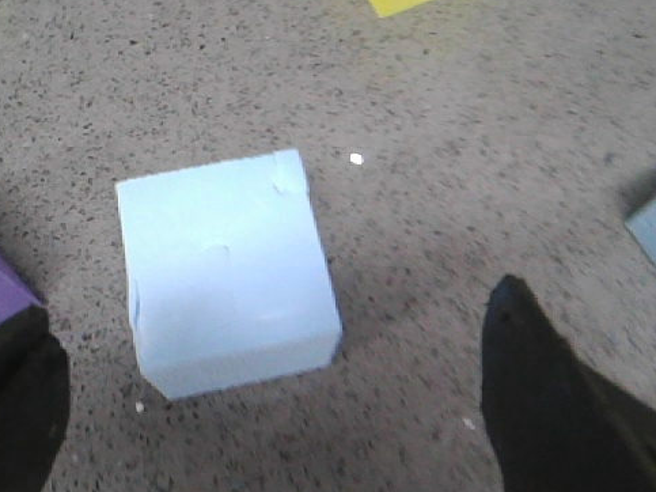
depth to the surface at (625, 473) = 3.0 in
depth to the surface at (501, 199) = 11.1 in
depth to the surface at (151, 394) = 9.6 in
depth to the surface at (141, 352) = 7.5 in
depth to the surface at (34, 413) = 3.6 in
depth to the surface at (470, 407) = 9.8 in
